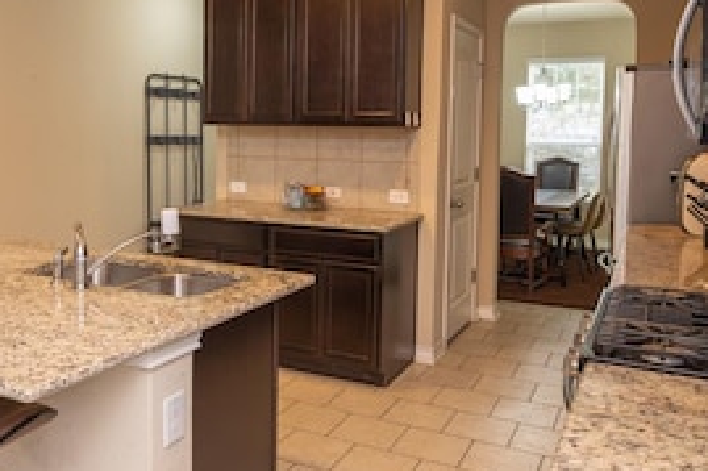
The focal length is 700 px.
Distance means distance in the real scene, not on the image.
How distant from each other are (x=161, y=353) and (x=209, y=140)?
19.9 ft

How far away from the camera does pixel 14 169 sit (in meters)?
4.93

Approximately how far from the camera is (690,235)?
368 cm

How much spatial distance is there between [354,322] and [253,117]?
143cm

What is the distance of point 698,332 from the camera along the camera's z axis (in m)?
1.78

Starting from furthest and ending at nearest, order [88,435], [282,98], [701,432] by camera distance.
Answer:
[282,98], [88,435], [701,432]

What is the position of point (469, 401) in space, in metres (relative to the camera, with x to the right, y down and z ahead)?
(0.58, 0.85, 3.84)

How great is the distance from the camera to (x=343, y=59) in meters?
4.07

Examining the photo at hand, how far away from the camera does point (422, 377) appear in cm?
417

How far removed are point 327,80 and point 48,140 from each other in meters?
2.47

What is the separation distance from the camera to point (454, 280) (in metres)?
4.82

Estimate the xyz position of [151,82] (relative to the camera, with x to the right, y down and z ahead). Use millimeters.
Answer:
(-1912, -1433, 6312)

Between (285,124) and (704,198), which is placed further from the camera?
(285,124)

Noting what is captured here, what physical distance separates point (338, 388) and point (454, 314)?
123 cm

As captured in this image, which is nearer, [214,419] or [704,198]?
[214,419]

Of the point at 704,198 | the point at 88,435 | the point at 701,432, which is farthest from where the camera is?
the point at 704,198

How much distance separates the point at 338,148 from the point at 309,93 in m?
0.47

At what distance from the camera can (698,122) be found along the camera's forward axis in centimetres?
140

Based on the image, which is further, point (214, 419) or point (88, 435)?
point (214, 419)

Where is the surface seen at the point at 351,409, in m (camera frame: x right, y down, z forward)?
(-0.04, 0.87, 3.67)

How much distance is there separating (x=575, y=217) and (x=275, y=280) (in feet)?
17.4

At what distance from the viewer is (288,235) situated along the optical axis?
4.00m

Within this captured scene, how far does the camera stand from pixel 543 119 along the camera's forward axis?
349 inches
